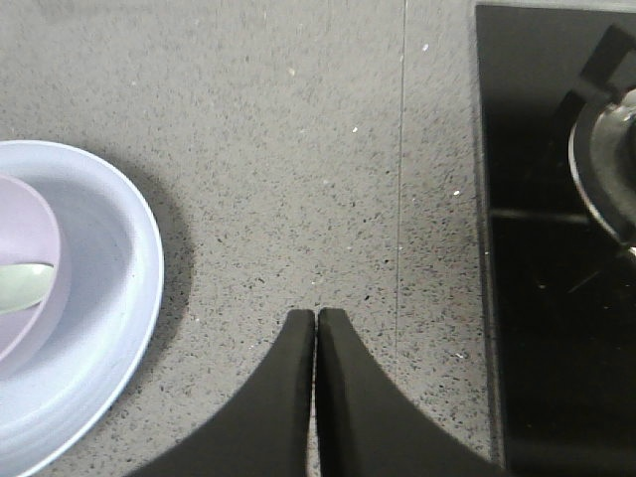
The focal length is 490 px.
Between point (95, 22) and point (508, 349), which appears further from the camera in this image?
point (95, 22)

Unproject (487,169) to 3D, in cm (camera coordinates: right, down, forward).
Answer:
(12.1, -3.8, 35.4)

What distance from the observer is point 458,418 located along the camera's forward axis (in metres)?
0.27

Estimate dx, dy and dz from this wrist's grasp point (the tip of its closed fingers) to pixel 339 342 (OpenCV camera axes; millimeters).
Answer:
(4, -6, -23)

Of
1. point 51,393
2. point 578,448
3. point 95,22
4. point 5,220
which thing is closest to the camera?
point 578,448

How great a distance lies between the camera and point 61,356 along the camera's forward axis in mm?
294

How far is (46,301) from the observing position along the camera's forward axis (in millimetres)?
252

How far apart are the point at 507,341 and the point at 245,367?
156 mm

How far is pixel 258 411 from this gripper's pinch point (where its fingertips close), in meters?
0.05

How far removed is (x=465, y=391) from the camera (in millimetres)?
280

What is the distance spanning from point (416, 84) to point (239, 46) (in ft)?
0.51

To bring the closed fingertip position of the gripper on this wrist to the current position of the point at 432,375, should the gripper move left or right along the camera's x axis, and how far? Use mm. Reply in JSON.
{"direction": "right", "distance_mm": 66}

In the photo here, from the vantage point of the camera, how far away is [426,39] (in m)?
0.42

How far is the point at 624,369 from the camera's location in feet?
0.93

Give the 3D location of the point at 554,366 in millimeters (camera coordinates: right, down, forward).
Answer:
(136, 83, 285)

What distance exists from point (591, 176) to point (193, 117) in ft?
0.97

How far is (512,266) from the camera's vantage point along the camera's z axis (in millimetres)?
316

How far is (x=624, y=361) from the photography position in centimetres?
28.6

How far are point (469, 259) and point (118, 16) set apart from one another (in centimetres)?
37.5

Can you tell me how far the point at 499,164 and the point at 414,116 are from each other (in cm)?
7.3

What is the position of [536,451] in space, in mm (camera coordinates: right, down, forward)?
(116, 123, 264)

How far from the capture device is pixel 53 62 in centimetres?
42.3

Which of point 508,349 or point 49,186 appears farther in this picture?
point 49,186

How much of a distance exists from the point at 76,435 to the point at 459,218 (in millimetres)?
259

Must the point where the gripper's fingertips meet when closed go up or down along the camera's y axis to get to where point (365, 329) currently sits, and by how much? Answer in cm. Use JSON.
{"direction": "down", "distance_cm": 3.6}

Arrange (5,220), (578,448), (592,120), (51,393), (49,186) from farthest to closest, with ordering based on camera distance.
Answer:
(592,120) → (49,186) → (5,220) → (51,393) → (578,448)

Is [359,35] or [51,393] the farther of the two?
[359,35]
